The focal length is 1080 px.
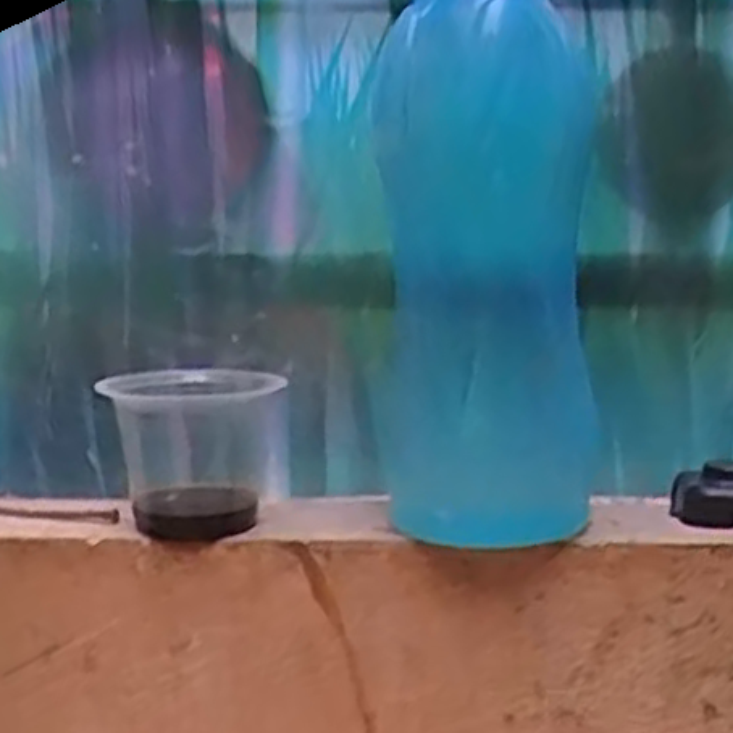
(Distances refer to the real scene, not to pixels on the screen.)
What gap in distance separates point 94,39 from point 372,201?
167 millimetres

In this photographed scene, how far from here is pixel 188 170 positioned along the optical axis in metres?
0.56

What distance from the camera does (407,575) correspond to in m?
0.50

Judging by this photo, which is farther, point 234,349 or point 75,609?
point 234,349

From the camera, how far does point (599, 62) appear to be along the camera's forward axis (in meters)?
0.55

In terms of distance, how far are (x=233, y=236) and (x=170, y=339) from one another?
63 mm

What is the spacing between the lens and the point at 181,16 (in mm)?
556

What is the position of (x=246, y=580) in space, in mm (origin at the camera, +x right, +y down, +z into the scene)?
(-56, 100, 505)

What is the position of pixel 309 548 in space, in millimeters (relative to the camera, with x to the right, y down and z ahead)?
(-26, 84, 502)

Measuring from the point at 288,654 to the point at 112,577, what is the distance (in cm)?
9.0

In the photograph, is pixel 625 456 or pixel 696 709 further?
pixel 625 456

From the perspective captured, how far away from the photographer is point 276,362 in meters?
0.56

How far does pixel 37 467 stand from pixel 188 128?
0.635 ft

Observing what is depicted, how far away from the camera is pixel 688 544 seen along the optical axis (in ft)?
1.61

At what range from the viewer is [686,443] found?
0.56m

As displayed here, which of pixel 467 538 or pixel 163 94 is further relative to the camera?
pixel 163 94

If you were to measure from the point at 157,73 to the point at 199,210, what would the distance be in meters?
0.07

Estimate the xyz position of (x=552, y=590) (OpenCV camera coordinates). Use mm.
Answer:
(86, 103, 496)

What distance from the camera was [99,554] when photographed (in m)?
0.51

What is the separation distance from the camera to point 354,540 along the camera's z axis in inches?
19.81

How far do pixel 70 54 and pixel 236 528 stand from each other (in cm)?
25.9
